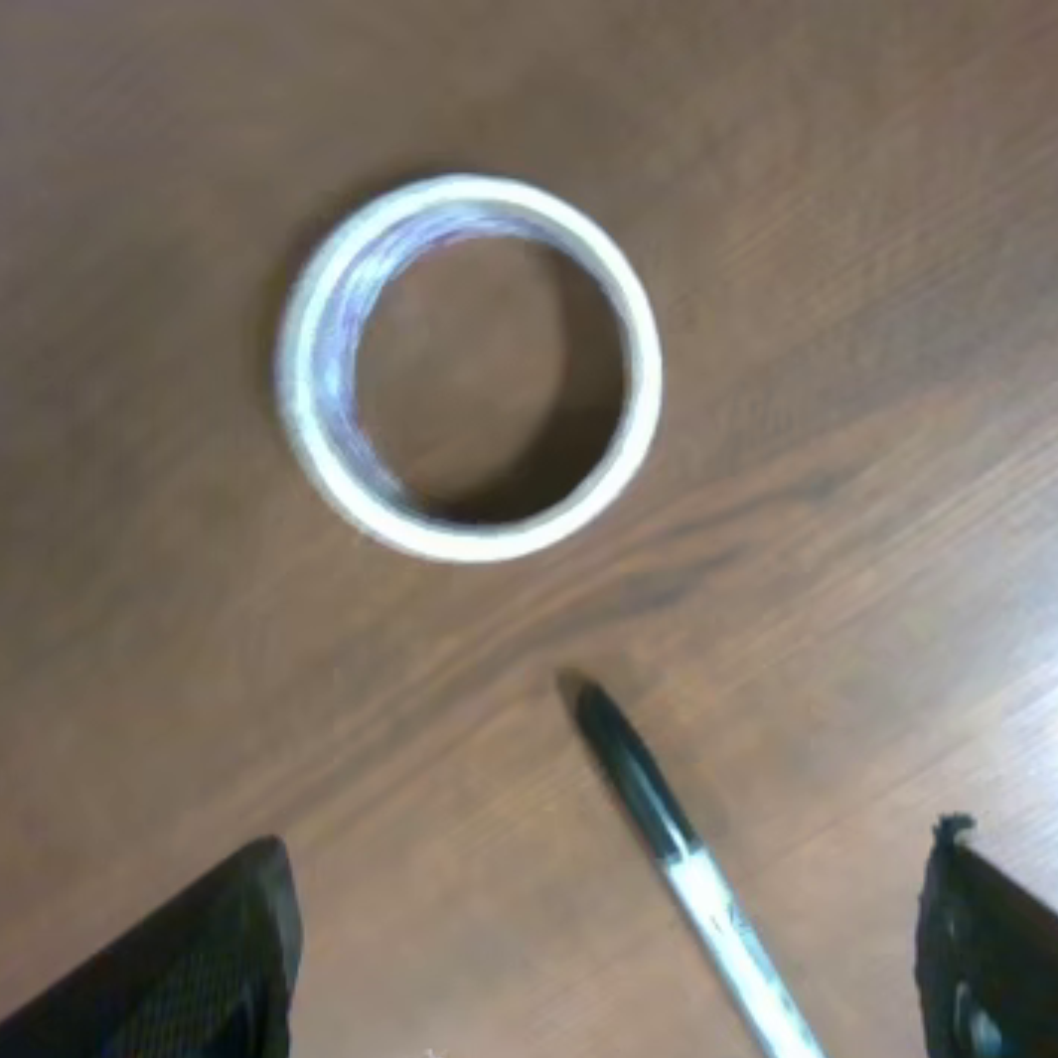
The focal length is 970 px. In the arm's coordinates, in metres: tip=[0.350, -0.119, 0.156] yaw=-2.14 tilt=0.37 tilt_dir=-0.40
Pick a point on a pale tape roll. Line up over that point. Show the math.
Pale tape roll: at (445, 210)
Going straight down, the gripper lands at: (654, 625)
Gap right in the picture ≈ -0.051 m
Gap up in the picture ≈ 0.105 m
Picture right, in the arm's axes = (cos(yaw), sin(yaw)) = (cos(-2.14), sin(-2.14)) = (-0.539, -0.842)
Picture up, in the arm's axes = (-sin(yaw), cos(yaw)) = (0.842, -0.539)
Move = gap right × picture right + gap up × picture up = -0.051 × (-0.539, -0.842) + 0.105 × (0.842, -0.539) = (0.116, -0.014) m
Target = tip + move = (0.350, -0.119) + (0.116, -0.014) = (0.466, -0.133) m
Length of the move = √(0.116² + (-0.014)²) = 0.117 m
Lined up before moving (within 0.02 m)? 0.117 ≥ 0.02, so no
